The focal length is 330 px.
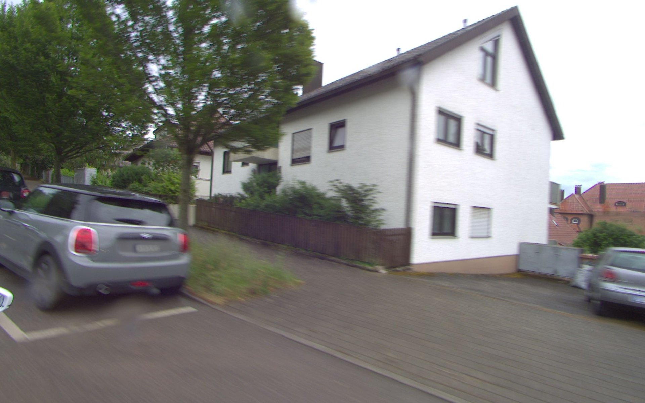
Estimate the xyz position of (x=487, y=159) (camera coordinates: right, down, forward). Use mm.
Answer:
(5657, -1699, 11485)

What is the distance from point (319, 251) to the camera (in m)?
9.21

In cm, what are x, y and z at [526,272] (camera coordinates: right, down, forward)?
(798, 236, 1303)

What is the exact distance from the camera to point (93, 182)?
17.6 metres

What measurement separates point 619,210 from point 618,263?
6156cm

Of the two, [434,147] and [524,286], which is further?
[524,286]

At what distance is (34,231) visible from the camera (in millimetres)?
4054

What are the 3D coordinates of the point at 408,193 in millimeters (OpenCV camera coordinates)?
(2316, -457, 9066)

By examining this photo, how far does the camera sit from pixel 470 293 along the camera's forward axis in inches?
276

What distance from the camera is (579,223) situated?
52.8m

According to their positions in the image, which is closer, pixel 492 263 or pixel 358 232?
pixel 358 232

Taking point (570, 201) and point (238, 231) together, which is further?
point (570, 201)

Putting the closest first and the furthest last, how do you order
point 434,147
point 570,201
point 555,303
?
point 555,303 → point 434,147 → point 570,201

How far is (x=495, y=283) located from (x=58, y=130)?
46.1 ft

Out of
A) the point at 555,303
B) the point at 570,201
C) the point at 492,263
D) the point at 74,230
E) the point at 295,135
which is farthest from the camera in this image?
the point at 570,201

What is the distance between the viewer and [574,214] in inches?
2123

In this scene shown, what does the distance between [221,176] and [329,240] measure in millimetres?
13193

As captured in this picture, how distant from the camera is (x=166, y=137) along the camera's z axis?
26.1 feet

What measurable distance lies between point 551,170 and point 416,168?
33.5 feet

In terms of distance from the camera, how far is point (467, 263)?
35.8ft

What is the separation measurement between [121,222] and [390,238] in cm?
604

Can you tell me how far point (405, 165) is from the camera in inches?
369

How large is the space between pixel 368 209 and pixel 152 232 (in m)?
6.28
